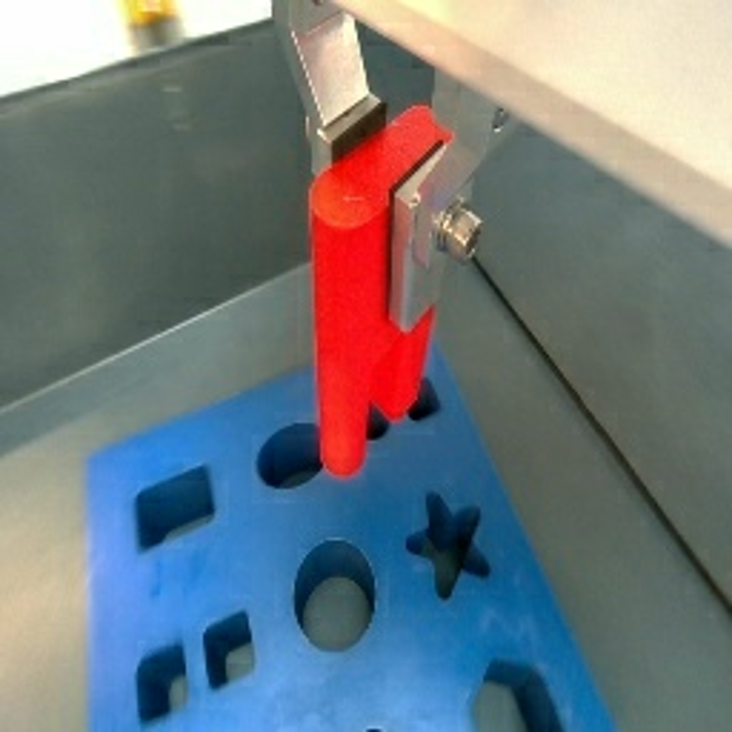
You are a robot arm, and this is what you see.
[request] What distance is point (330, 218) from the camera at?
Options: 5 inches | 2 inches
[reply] 5 inches
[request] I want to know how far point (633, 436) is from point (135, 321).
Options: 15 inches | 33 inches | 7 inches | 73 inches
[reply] 15 inches
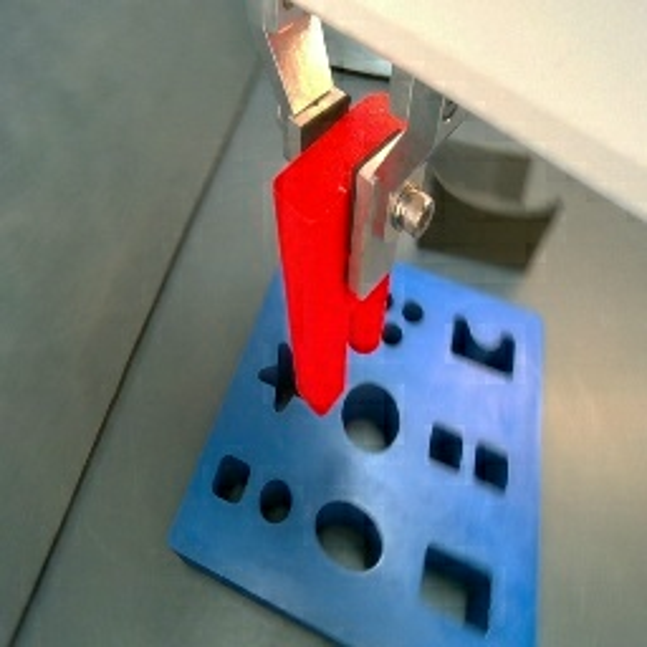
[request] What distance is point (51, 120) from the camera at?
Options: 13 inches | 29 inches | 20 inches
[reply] 13 inches
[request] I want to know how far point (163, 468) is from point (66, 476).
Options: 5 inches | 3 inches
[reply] 3 inches
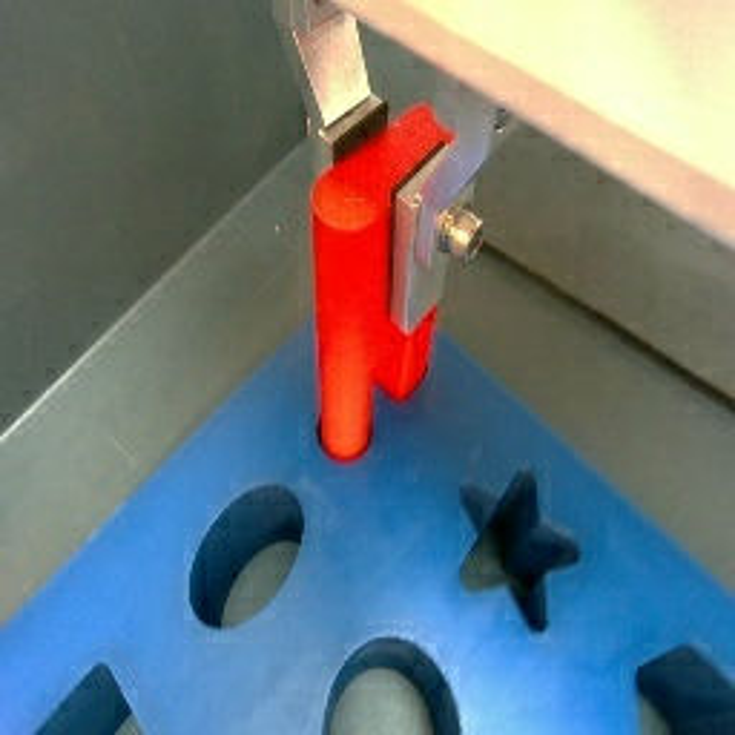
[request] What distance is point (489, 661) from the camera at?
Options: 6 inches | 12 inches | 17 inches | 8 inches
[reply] 6 inches
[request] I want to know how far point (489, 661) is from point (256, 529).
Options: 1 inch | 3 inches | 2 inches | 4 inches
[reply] 4 inches
